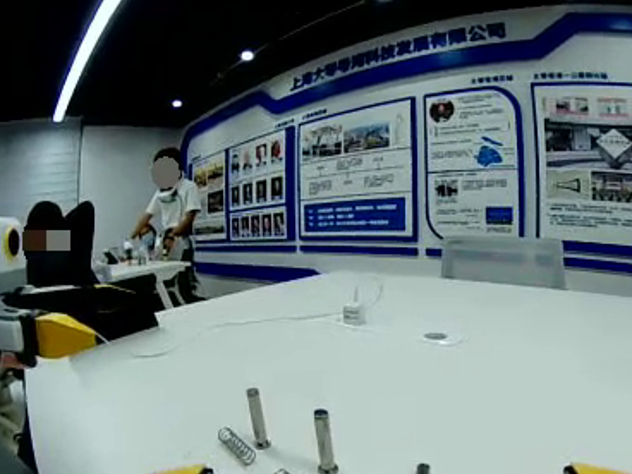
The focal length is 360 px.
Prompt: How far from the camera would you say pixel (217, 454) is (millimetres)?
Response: roughly 285 millimetres

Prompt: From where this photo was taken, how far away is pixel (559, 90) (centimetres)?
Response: roughly 174.5 centimetres

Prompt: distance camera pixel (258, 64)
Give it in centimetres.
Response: roughly 368.0 centimetres

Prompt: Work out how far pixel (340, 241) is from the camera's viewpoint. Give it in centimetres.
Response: roughly 297.4 centimetres

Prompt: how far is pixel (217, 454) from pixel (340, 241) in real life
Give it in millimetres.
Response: roughly 2711 millimetres

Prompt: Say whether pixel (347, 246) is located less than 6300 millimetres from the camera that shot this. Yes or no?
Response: yes

